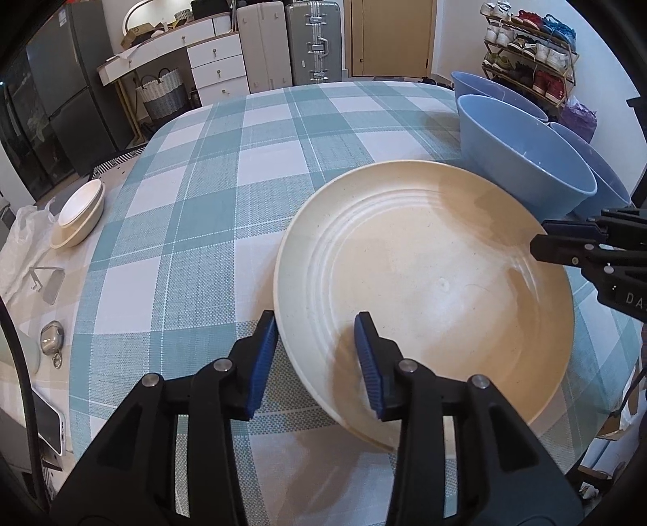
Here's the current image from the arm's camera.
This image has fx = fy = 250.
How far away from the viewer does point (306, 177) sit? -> 294 mm.
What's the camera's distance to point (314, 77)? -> 1728 mm.
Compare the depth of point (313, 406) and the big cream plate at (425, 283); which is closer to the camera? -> Point (313, 406).
